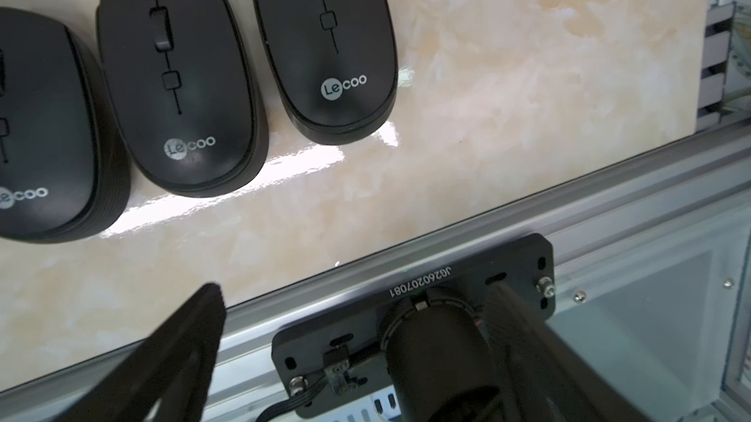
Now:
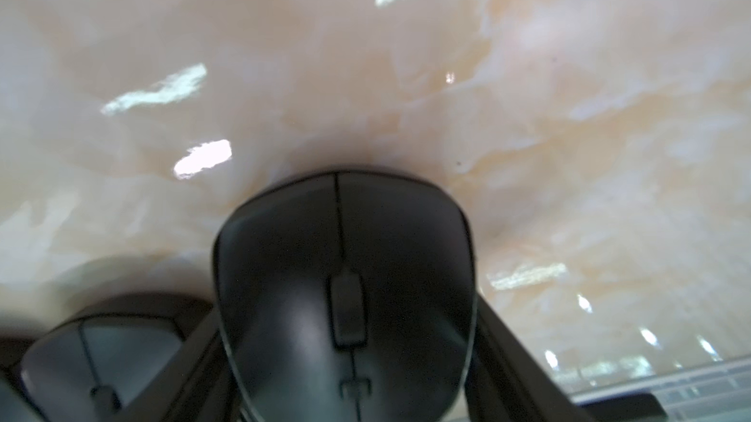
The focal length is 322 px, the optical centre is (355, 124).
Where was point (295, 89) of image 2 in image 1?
out of view
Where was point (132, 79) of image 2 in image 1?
out of view
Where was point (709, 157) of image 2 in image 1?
out of view
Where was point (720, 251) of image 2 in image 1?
[529, 32]
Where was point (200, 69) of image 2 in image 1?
out of view
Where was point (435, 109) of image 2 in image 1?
out of view
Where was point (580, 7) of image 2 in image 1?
out of view
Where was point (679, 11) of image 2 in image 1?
out of view
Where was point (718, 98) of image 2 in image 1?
out of view
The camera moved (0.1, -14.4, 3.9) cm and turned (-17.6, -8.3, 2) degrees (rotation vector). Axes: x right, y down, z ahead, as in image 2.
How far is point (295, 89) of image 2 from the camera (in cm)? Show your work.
Same point in image 1: out of view, so can't triangulate
Depth ≈ 6.5 cm
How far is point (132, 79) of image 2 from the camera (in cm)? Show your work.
Same point in image 1: out of view, so can't triangulate
Depth ≈ 6.2 cm
